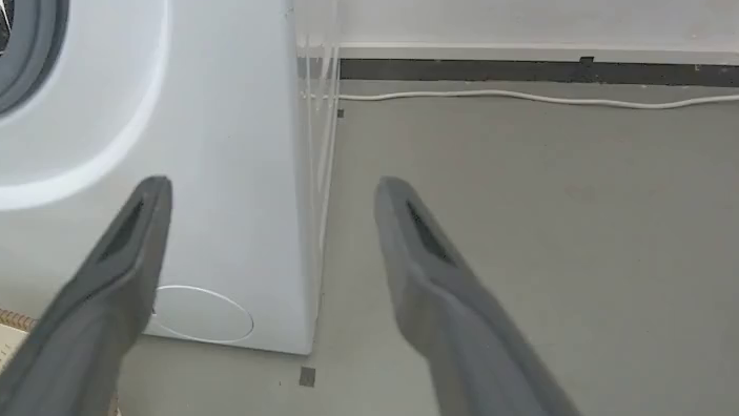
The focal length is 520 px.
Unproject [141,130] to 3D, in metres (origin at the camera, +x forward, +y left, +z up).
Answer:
(0.320, 0.151, 0.051)

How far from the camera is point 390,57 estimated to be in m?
0.890

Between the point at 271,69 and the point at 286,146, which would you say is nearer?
the point at 271,69

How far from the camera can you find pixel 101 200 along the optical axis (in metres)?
0.372

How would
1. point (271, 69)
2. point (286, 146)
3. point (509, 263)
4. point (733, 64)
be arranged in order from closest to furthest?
point (271, 69)
point (286, 146)
point (509, 263)
point (733, 64)

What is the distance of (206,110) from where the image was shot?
0.306 m

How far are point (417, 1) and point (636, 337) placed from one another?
541 mm

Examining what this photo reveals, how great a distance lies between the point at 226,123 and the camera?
312 millimetres

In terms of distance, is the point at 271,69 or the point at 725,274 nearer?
the point at 271,69

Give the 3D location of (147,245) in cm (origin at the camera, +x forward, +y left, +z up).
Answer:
(8.5, 3.9, -0.7)

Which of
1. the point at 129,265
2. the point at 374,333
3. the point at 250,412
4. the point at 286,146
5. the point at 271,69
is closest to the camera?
the point at 129,265

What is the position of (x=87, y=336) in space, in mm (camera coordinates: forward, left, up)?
(67, 39, -18)

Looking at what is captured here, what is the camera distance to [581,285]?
0.674 m

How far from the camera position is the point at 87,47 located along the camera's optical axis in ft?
0.969

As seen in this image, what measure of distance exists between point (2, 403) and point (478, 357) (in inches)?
2.48

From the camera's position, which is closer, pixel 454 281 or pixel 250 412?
pixel 454 281

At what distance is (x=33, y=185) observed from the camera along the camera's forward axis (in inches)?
15.20

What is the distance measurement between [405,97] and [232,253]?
555 millimetres

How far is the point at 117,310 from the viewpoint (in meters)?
0.075

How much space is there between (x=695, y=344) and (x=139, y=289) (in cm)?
68.2

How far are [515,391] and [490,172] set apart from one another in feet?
2.402

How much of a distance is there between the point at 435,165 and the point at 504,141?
0.383 ft

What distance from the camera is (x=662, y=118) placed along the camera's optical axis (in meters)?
0.868
